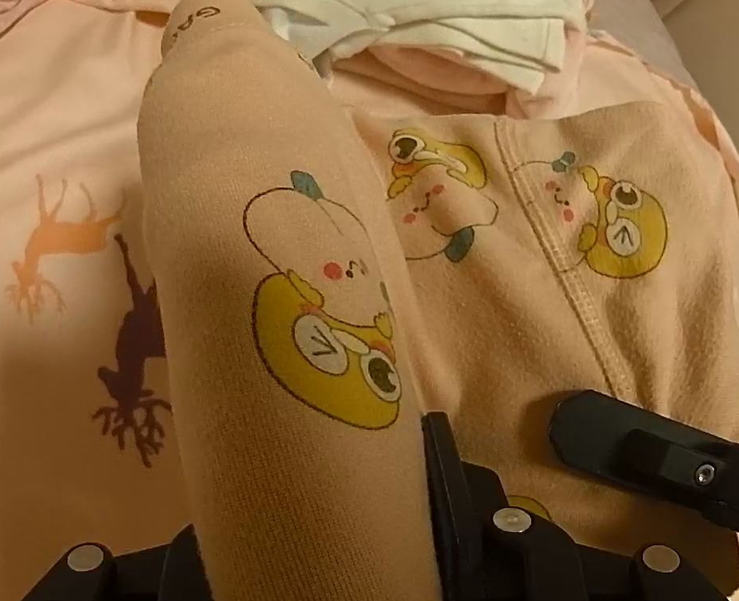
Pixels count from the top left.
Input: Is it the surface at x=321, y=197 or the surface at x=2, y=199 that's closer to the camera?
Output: surface at x=321, y=197
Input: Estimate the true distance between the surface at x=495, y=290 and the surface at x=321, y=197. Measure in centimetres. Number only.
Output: 4.9
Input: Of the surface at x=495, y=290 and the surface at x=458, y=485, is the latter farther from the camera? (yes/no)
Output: No.
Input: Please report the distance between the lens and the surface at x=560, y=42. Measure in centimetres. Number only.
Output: 29.7
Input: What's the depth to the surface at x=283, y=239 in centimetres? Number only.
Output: 7.2
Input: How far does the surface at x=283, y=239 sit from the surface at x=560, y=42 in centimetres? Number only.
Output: 32.1
